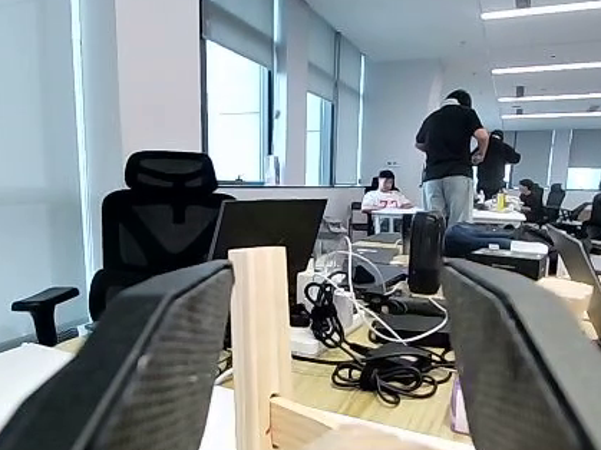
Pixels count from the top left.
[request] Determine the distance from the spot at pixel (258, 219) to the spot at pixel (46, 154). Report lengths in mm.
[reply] Around 1394 mm.
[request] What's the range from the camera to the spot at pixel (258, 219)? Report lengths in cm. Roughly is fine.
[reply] 72 cm or so.
